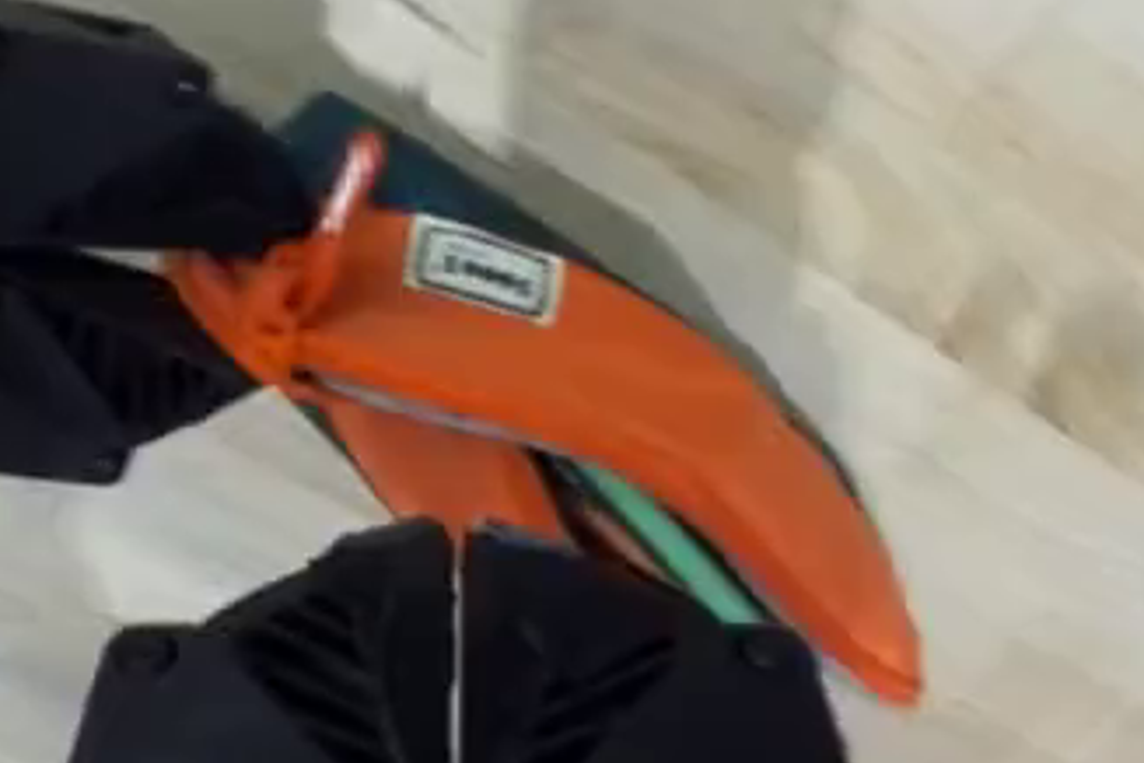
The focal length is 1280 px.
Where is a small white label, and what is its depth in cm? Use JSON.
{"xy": [474, 267], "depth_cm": 29.5}
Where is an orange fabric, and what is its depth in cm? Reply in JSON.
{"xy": [606, 383], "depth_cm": 29.6}
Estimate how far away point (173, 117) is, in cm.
23.8
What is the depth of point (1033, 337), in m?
0.372
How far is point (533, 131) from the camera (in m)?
0.344
